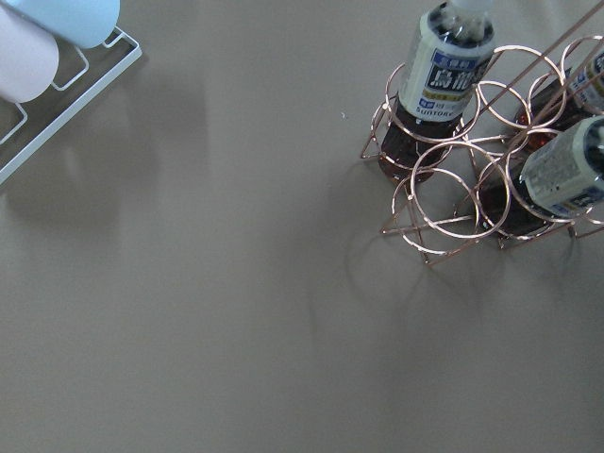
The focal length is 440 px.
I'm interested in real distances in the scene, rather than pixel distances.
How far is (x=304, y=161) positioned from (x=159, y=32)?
0.793 feet

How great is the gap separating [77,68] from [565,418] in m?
0.65

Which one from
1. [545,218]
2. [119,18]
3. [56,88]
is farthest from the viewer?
[119,18]

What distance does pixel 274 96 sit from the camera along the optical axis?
1.705ft

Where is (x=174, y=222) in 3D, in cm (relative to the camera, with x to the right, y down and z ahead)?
(-13.6, -0.7, 46.4)

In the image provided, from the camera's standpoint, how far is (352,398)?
0.43m

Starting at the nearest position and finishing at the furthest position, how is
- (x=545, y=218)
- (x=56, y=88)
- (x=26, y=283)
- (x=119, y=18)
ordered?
(x=545, y=218) < (x=26, y=283) < (x=56, y=88) < (x=119, y=18)

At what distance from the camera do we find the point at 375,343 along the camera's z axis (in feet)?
1.46

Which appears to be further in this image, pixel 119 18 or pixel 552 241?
pixel 119 18

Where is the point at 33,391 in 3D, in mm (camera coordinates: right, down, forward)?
(-250, 150, 405)

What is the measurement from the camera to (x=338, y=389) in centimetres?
43.0

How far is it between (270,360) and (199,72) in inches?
13.36

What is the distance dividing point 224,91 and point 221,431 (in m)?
0.37

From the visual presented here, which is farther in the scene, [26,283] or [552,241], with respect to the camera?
[552,241]

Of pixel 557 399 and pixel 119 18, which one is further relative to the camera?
pixel 119 18

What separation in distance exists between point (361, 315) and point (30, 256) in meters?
0.34

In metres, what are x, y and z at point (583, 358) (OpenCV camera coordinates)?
(0.296, 0.136, 0.460)

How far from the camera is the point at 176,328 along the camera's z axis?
433 mm

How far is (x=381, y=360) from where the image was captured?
1.448ft

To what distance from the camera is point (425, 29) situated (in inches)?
12.91

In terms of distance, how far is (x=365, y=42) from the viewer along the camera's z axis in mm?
554

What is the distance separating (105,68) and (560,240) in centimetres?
55.6

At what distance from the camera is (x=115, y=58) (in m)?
0.51
